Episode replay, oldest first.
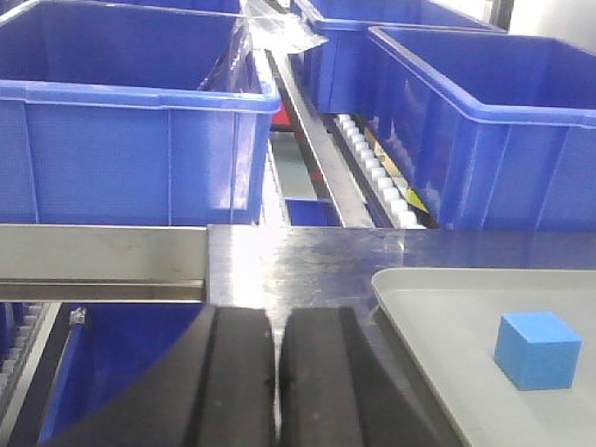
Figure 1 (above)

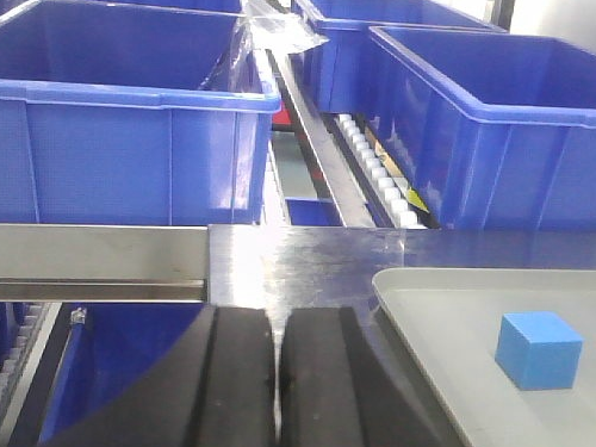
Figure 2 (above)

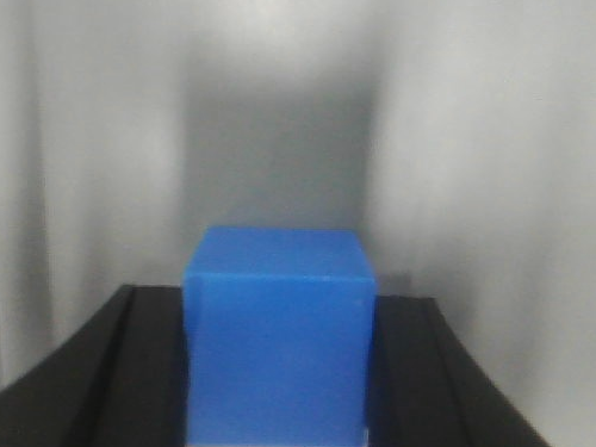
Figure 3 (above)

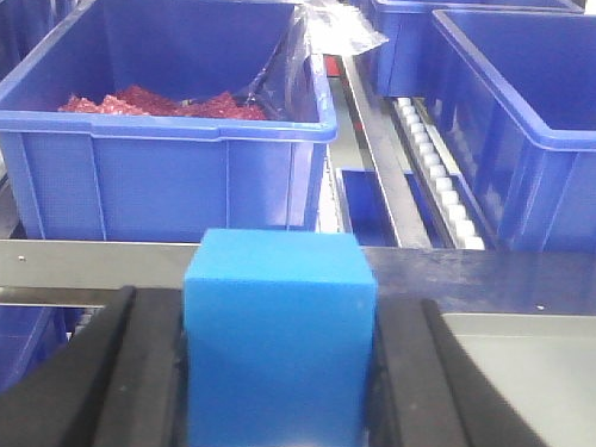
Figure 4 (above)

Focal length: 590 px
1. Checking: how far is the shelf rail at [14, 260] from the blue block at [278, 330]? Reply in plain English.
Around 61.6 cm.
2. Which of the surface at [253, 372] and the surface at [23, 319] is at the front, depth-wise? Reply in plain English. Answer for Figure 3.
The surface at [253, 372] is closer.
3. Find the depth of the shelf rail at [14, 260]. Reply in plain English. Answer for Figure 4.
Maybe 63.7 cm.
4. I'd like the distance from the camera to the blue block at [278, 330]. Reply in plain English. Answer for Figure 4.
It's roughly 10.5 cm from the lens.
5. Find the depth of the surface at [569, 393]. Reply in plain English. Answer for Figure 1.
It's roughly 38.3 cm from the lens.
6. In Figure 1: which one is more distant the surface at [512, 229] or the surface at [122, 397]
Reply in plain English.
The surface at [512, 229], by depth.
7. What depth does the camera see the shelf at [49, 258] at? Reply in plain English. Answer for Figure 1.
It's 60.8 cm away.
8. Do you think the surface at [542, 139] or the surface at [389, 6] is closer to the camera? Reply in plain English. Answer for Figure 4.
The surface at [542, 139] is closer to the camera.
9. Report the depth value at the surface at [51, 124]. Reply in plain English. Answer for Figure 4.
Approximately 54.2 cm.
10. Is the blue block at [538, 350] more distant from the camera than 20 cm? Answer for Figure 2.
Yes.
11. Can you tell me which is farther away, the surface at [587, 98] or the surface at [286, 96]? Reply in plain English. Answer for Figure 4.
The more distant is the surface at [587, 98].
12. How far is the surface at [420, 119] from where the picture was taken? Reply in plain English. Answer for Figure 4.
It's about 100.6 cm away.
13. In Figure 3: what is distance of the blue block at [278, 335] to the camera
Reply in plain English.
I'd estimate 10.9 cm.
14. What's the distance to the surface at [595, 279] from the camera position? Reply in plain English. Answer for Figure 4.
Looks like 61.3 cm.
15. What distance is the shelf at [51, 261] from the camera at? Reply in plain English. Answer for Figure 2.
Approximately 61.0 cm.
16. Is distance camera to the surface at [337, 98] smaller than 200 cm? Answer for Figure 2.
Yes.
